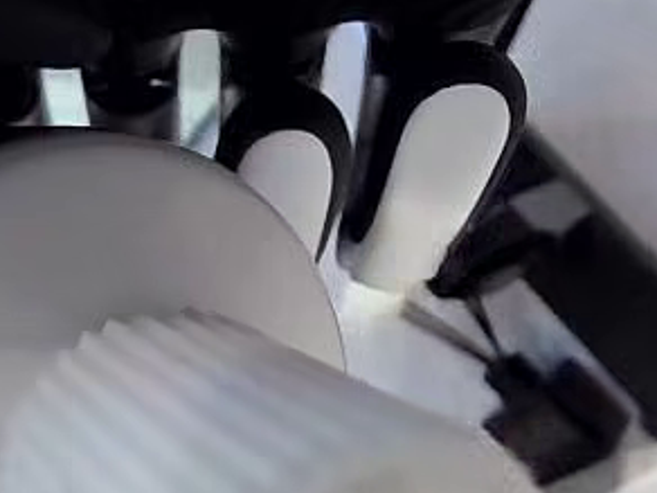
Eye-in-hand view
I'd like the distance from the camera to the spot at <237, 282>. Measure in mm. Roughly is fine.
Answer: 71
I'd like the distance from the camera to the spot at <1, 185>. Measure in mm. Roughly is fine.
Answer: 60
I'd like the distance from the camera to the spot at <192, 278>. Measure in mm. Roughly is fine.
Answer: 67
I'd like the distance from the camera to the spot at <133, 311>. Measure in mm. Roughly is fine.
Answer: 62
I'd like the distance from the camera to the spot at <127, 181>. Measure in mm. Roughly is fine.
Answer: 66
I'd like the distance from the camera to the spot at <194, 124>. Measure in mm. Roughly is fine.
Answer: 94
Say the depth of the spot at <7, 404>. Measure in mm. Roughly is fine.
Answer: 53
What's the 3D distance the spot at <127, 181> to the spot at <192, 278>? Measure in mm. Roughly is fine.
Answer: 12
